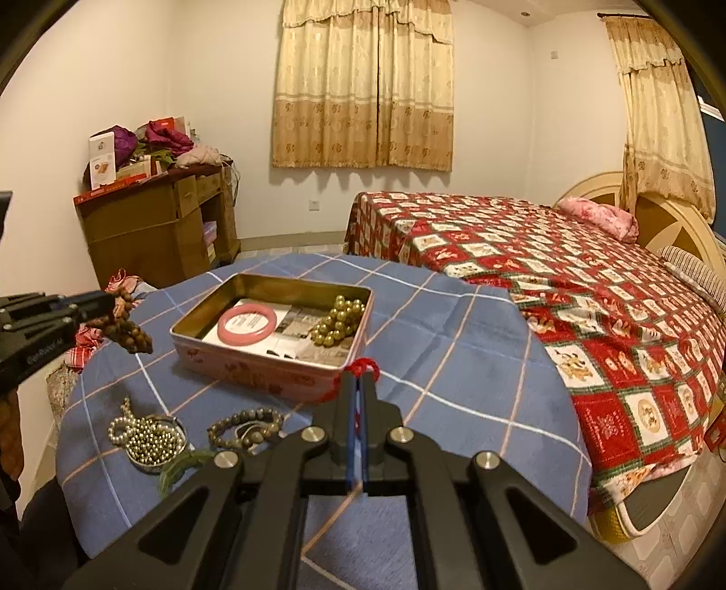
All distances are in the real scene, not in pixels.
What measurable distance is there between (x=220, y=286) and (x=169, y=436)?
0.210 m

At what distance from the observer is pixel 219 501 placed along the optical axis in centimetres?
4.9

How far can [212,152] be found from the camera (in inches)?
51.21

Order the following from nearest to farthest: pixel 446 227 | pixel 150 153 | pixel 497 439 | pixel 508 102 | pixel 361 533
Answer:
pixel 361 533 < pixel 497 439 < pixel 446 227 < pixel 150 153 < pixel 508 102

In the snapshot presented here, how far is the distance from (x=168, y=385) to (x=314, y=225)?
86.77 inches

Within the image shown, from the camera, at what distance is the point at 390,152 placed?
192.9 cm

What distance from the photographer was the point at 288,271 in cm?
46.7

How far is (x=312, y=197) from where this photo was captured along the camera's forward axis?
7.072 feet

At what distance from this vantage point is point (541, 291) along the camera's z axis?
0.404 m

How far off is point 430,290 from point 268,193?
6.757 ft

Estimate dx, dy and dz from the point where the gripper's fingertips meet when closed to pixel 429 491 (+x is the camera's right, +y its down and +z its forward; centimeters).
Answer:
(1.6, 0.6, -7.6)

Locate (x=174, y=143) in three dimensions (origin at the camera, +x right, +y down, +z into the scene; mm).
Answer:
(-1009, -931, 1106)

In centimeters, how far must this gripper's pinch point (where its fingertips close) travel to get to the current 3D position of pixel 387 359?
17.3

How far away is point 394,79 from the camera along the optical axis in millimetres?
1622

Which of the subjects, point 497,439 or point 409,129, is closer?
point 497,439

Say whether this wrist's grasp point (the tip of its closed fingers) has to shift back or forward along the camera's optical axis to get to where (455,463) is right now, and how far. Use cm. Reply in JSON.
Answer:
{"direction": "back", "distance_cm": 6.2}

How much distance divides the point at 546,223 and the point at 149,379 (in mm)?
1526

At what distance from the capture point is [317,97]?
1.661m

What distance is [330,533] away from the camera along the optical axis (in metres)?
0.140

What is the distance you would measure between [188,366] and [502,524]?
313 millimetres

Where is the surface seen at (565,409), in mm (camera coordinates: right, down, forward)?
(213, 101, 209)

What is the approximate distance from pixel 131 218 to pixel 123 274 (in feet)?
0.836

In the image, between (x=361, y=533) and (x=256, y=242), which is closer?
(x=361, y=533)

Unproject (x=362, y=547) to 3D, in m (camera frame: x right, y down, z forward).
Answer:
(0.005, 0.154, 0.131)

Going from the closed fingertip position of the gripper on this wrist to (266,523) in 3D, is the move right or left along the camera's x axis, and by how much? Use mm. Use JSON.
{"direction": "left", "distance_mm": 20}

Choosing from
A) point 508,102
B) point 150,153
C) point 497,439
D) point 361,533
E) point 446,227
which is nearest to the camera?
point 361,533

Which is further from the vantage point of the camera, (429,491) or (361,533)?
(361,533)
